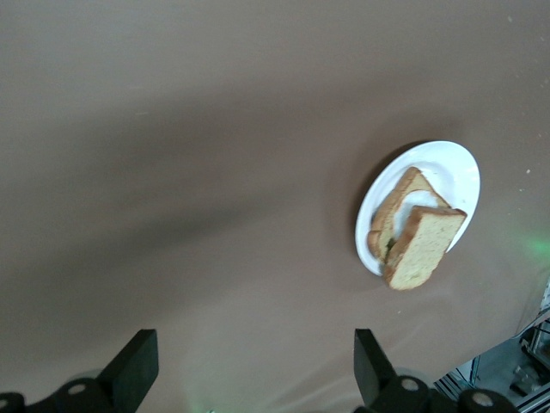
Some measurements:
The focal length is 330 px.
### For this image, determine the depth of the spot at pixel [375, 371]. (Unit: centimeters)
~11.5 centimeters

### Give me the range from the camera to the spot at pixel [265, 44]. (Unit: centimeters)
~35.4 centimeters

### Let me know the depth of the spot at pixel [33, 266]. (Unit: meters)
~0.360 meters

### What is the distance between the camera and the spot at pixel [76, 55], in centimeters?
~30.0 centimeters

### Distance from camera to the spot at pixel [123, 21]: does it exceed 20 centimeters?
yes

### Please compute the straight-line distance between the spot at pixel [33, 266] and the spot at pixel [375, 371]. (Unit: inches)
~15.3 inches

